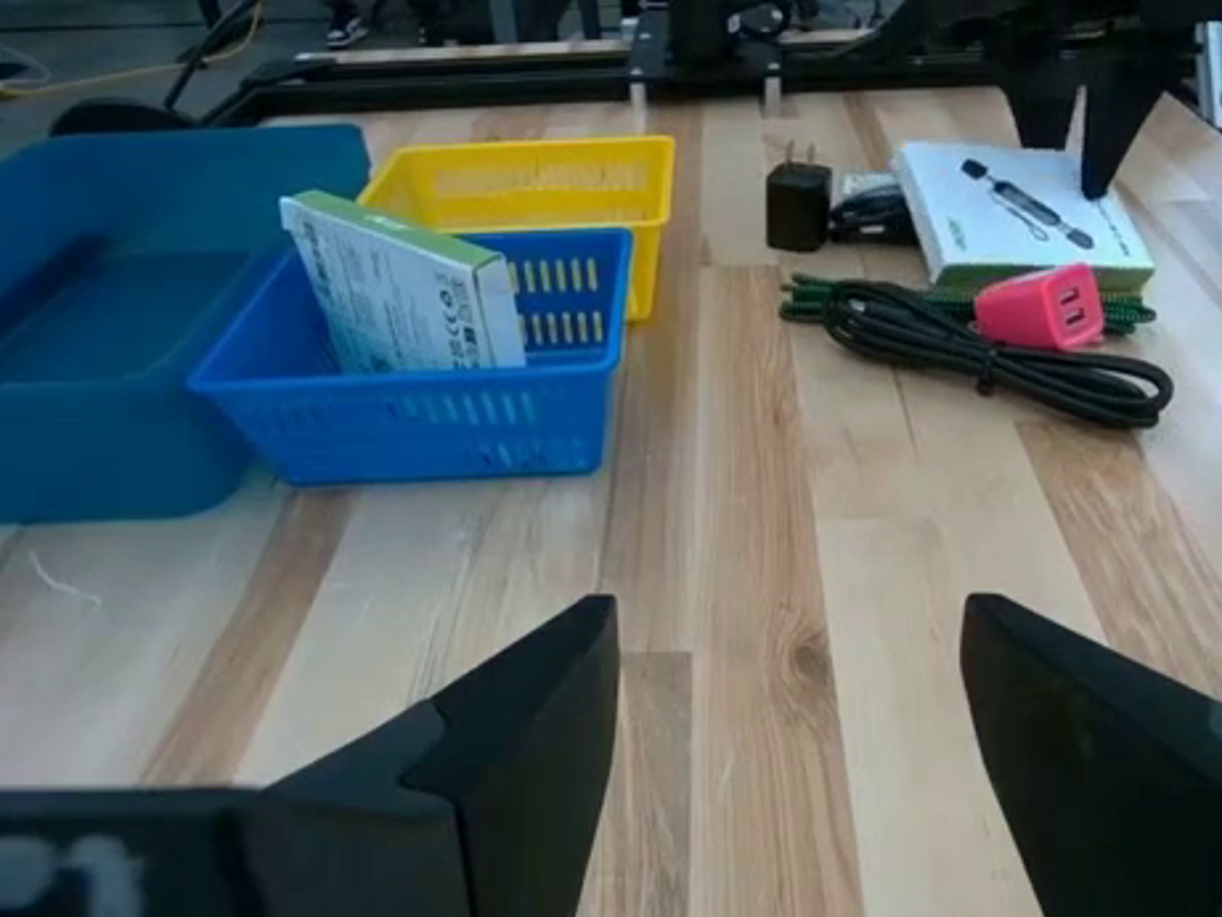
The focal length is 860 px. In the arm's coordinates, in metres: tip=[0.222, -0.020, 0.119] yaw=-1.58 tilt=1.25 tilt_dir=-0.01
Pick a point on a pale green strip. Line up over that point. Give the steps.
Pale green strip: at (406, 287)
Going straight down, the gripper lands: below the picture
Offset right in the picture ≈ -0.128 m
Offset up in the picture ≈ 0.220 m
Picture right, in the arm's axes = (cos(yaw), sin(yaw)) = (cos(-1.58), sin(-1.58)) = (-0.009, -1.000)
Picture up, in the arm's axes = (-sin(yaw), cos(yaw)) = (1.000, -0.009)
Move = offset right × picture right + offset up × picture up = -0.128 × (-0.009, -1.000) + 0.220 × (1.000, -0.009) = (0.221, 0.126) m
New position = tip + move = (0.222, -0.020) + (0.221, 0.126) = (0.443, 0.106) m
Distance to move = √(0.221² + 0.126²) = 0.254 m
Lined up to begin with (within 0.02 m)? 0.254 ≥ 0.02, so no
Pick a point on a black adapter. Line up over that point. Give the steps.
Black adapter: at (799, 205)
Going straight down, the gripper lands: below the picture
Offset right in the picture ≈ 0.030 m
Offset up in the picture ≈ 0.388 m
Picture right, in the arm's axes = (cos(yaw), sin(yaw)) = (cos(-1.58), sin(-1.58)) = (-0.009, -1.000)
Picture up, in the arm's axes = (-sin(yaw), cos(yaw)) = (1.000, -0.009)
Move = offset right × picture right + offset up × picture up = 0.030 × (-0.009, -1.000) + 0.388 × (1.000, -0.009) = (0.388, -0.033) m
New position = tip + move = (0.222, -0.020) + (0.388, -0.033) = (0.610, -0.053) m
Distance to move = √(0.388² + (-0.033)²) = 0.389 m
Lined up to begin with (within 0.02 m)? 0.389 ≥ 0.02, so no
